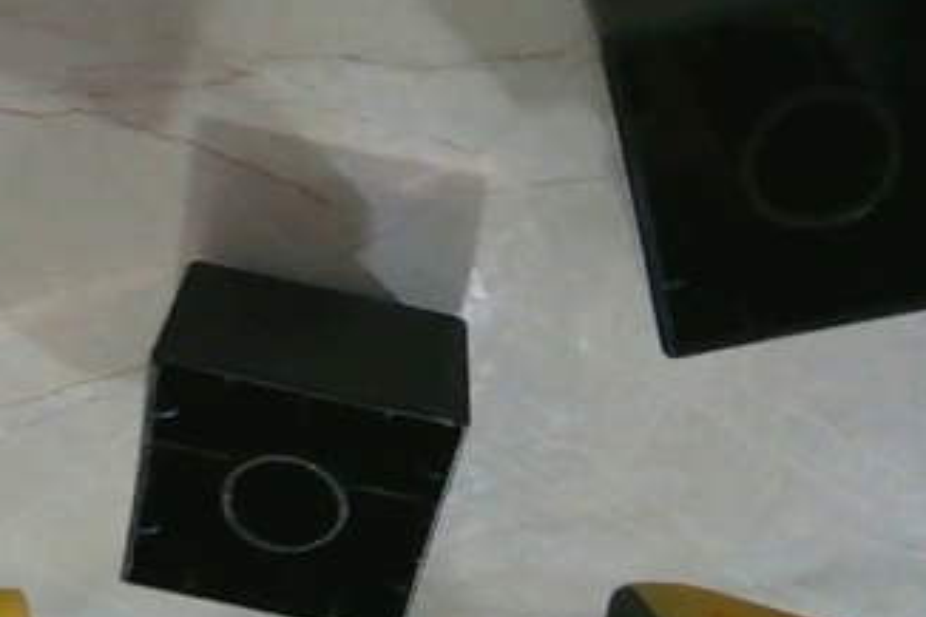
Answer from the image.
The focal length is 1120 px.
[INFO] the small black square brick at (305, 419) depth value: 4.4 inches
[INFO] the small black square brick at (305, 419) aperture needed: 1.2 inches
